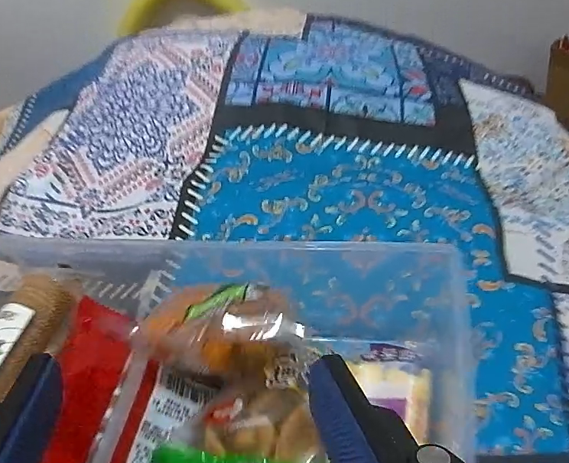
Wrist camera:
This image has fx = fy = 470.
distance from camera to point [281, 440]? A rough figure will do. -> about 0.17 m
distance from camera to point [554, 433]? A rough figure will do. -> about 0.20 m
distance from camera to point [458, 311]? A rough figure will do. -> about 0.18 m
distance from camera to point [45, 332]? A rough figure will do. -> about 0.20 m
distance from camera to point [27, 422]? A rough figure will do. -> about 0.08 m
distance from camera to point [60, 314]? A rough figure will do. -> about 0.21 m
